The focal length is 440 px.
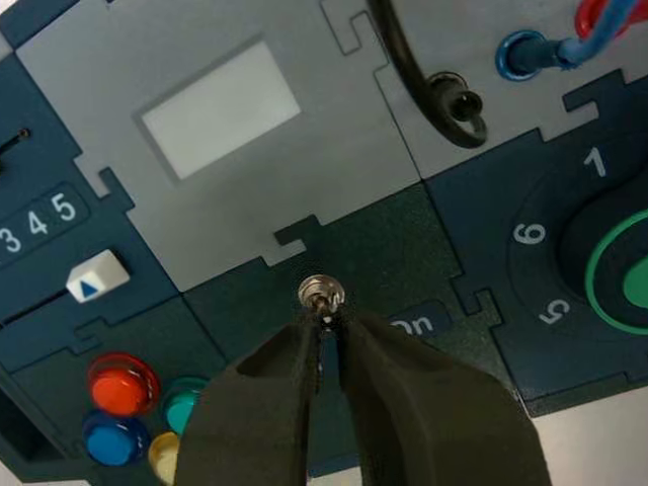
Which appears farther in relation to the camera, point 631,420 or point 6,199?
point 631,420

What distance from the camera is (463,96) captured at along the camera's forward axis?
128 millimetres

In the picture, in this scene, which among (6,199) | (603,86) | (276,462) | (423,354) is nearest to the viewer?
(276,462)

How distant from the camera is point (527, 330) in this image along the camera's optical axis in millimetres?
162

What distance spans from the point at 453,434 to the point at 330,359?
0.349 ft

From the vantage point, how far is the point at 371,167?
0.144m

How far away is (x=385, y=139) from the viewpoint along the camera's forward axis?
140 millimetres

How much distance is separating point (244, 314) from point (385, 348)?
8.3cm

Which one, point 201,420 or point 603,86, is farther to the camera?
point 603,86

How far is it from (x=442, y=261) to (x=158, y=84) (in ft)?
0.367

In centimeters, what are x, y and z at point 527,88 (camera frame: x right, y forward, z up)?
(5.9, 13.1, 4.5)

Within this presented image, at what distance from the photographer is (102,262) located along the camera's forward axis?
155 mm

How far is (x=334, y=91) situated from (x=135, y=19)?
65mm

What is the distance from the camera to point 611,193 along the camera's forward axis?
0.451 ft

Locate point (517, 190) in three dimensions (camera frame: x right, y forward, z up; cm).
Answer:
(6.1, 14.3, 1.7)

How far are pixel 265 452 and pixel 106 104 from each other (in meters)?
0.126

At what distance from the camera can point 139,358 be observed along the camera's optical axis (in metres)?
0.182

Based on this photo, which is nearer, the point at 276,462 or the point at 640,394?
the point at 276,462

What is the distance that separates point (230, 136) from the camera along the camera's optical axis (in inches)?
5.65

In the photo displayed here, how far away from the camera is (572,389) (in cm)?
17.0

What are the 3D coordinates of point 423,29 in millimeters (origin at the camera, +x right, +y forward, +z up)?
(28, 127, 61)

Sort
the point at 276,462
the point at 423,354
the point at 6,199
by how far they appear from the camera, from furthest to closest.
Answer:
the point at 6,199 > the point at 423,354 > the point at 276,462

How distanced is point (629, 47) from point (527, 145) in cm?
3.5
